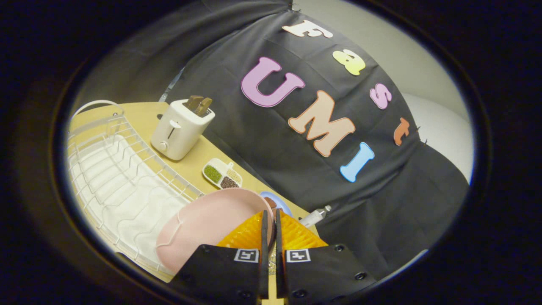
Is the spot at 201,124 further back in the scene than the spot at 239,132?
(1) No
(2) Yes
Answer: (1)
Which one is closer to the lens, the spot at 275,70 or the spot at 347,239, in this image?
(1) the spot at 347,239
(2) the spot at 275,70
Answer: (2)
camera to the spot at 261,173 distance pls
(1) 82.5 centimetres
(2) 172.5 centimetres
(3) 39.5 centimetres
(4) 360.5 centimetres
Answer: (1)
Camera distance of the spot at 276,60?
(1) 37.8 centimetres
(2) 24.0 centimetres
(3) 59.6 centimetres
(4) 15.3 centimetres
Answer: (3)
